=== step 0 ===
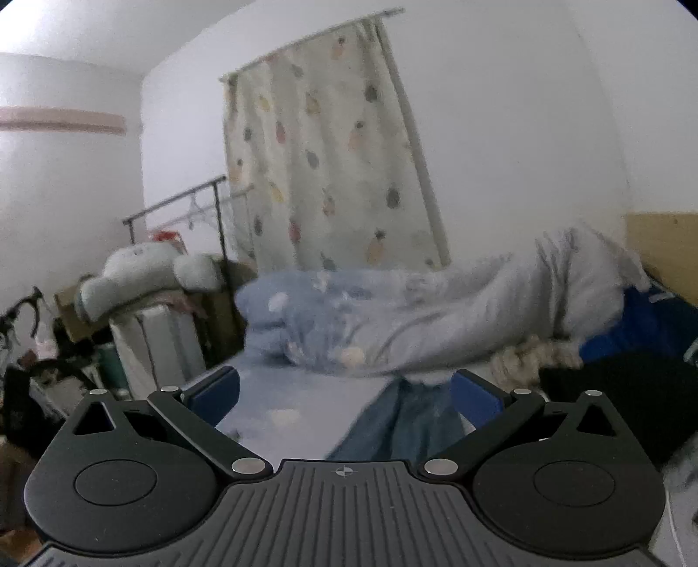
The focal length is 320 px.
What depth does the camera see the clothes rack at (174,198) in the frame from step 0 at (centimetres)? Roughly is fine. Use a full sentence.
The range from the camera to the clothes rack at (174,198) in the frame from step 0 is 186 cm.
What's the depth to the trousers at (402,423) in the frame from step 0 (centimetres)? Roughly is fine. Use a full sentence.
The trousers at (402,423) in the frame from step 0 appears at a camera distance of 69 cm.
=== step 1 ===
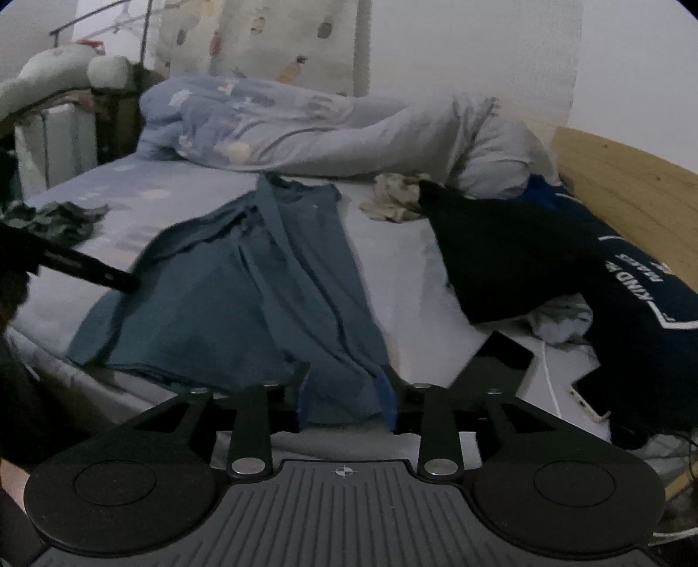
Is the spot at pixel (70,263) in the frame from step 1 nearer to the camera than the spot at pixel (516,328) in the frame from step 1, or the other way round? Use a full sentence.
Depth-wise, of the spot at pixel (516,328) in the frame from step 1 and the spot at pixel (70,263) in the frame from step 1, the nearer is the spot at pixel (70,263) in the frame from step 1.
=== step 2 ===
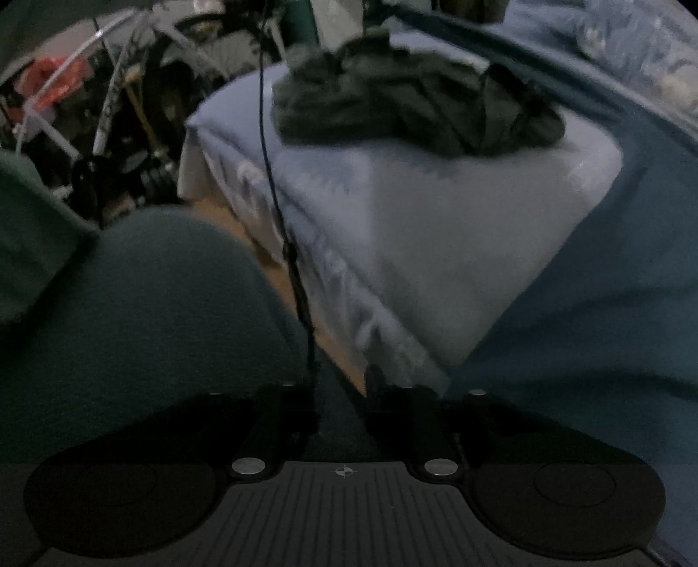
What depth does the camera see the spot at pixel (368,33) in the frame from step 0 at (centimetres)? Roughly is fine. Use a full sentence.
Looking through the camera, the spot at pixel (368,33) in the frame from step 0 is about 136 cm away.
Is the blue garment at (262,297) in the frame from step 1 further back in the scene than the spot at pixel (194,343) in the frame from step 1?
yes
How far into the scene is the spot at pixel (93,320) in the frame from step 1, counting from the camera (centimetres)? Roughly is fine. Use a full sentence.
The estimated depth of the spot at pixel (93,320) in the frame from step 1 from the camera is 35 cm.
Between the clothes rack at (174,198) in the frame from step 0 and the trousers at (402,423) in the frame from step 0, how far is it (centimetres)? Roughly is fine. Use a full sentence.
Measured in 3D, the distance from the trousers at (402,423) in the frame from step 0 to the clothes rack at (174,198) in the frame from step 0 is 192 cm.
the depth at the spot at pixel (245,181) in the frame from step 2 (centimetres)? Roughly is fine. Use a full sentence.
Along the camera's viewing axis, the spot at pixel (245,181) in the frame from step 2 is 41 cm out.
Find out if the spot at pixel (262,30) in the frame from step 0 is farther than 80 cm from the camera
yes
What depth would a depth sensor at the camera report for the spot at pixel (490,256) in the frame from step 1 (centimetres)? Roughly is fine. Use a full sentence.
The distance from the camera to the spot at pixel (490,256) in the frame from step 1 is 47 cm.
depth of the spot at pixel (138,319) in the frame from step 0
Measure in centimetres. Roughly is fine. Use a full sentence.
Along the camera's viewing axis, the spot at pixel (138,319) in the frame from step 0 is 127 cm out.
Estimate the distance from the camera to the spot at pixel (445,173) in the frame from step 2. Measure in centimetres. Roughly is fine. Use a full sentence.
The depth of the spot at pixel (445,173) in the frame from step 2 is 28 cm.
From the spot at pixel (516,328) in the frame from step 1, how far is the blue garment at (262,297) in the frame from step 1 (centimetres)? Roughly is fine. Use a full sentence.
distance from the spot at pixel (516,328) in the frame from step 1 to the blue garment at (262,297) in the frame from step 1 is roughly 38 cm
